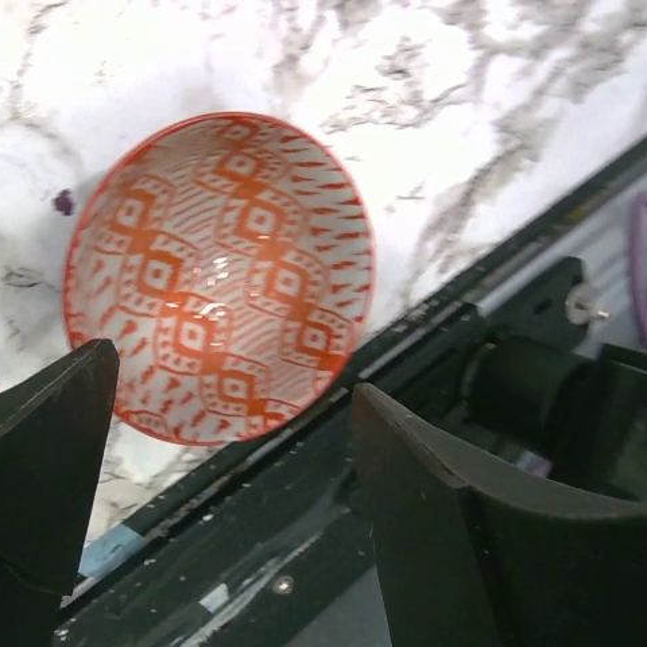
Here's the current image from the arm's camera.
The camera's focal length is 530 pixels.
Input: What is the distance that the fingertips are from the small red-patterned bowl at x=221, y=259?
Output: ~9.4 centimeters.
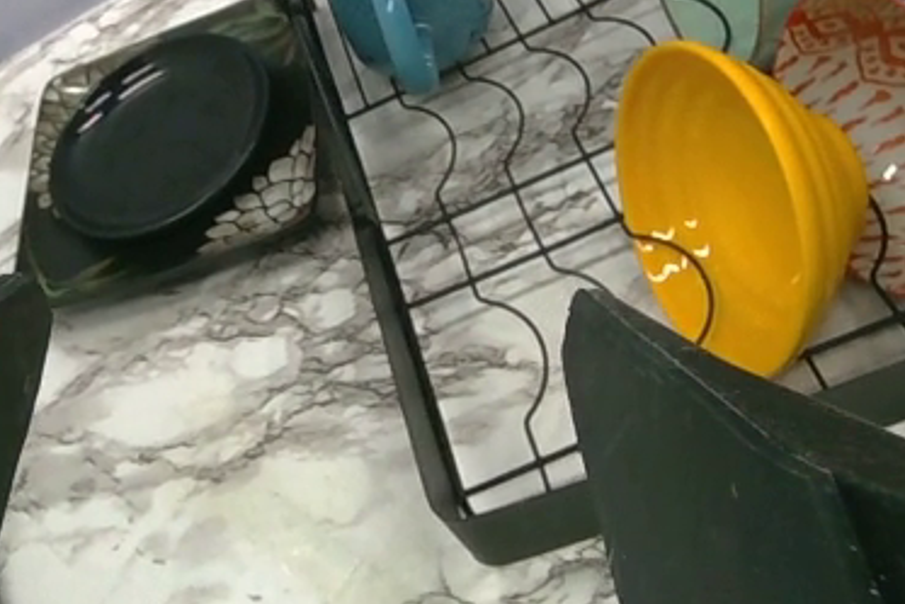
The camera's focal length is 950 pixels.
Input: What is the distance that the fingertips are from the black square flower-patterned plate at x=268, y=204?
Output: ~36.9 centimeters.
